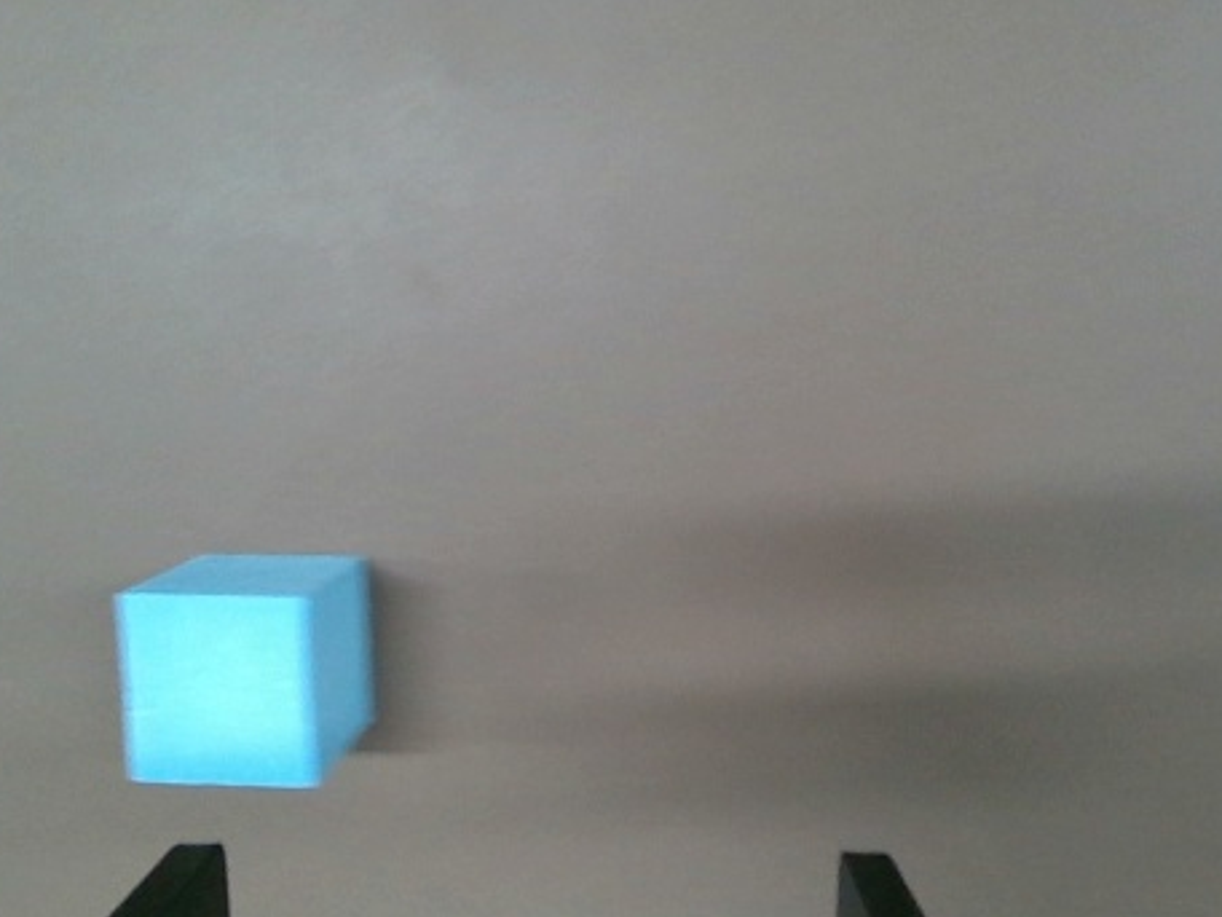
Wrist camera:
The true width of the blue block is 84 mm.
